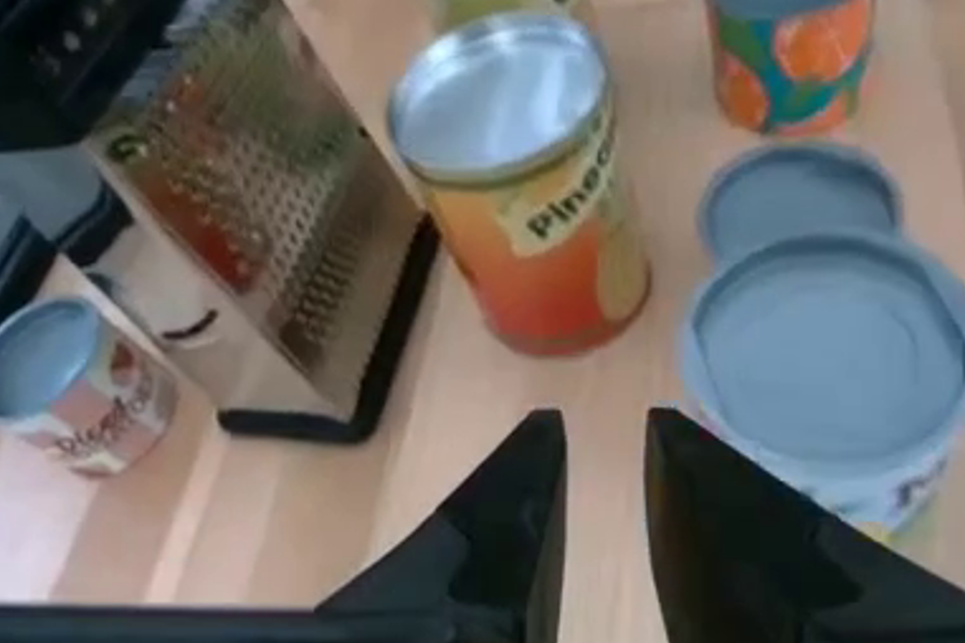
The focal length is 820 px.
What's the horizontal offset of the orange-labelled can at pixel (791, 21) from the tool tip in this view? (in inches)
Approximately 3.3 inches right.

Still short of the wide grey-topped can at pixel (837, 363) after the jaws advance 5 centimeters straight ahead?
yep

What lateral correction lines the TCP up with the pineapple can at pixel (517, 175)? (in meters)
It comes to 0.012 meters left.

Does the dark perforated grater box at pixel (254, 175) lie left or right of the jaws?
Going by the photo, left.

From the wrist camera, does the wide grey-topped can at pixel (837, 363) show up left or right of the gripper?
That's right.

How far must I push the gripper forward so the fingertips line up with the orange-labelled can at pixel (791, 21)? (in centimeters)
Close to 20.8 centimeters.

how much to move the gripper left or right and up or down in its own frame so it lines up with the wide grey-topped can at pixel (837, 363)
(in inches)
Go 2.4 inches right and 0.9 inches down.

